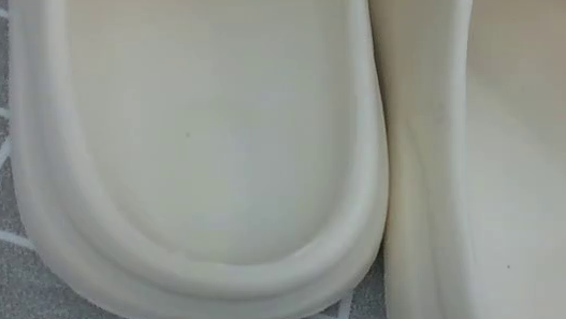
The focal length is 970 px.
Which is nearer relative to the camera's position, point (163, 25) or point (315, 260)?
point (315, 260)

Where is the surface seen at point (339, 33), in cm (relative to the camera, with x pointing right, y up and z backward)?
(1.7, 3.8, -29.2)

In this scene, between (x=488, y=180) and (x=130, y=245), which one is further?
(x=488, y=180)

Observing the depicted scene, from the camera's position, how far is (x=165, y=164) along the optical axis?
28.3 centimetres

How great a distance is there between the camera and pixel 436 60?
253mm

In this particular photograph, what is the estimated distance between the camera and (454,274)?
9.07 inches

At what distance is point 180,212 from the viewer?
0.893 ft

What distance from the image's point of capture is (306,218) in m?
0.266

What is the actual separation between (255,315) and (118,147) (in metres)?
0.066

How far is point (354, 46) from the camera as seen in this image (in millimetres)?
281

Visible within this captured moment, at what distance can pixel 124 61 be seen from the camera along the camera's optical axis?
1.000 ft

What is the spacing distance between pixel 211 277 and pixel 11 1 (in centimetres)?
10.5

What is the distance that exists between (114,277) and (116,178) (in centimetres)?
3.6

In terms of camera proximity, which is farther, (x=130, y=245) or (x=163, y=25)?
(x=163, y=25)

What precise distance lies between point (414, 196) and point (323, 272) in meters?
0.033

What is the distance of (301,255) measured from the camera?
24.4 centimetres

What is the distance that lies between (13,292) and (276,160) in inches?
3.16

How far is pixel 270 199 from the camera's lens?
276mm

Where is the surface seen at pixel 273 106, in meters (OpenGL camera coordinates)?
(-0.003, 0.016, -0.296)

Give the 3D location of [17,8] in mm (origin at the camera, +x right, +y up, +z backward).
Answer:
(-71, 41, -272)

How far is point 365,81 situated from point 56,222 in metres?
0.092
